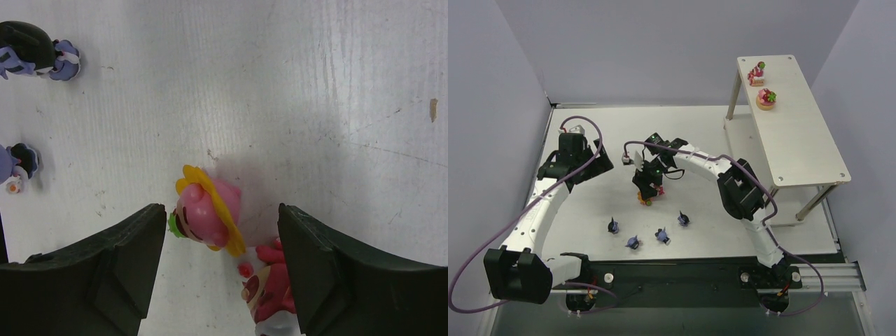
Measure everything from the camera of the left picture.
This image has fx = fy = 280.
Query: Determine the axial distance between the fingertips and the dark toys seen at x=35, y=45. In millimetres, please.
Result: 82
Query: Lateral offset, tool tip to the dark toys seen at x=35, y=45 in millimetres? Use signs: + is left.
Result: 111
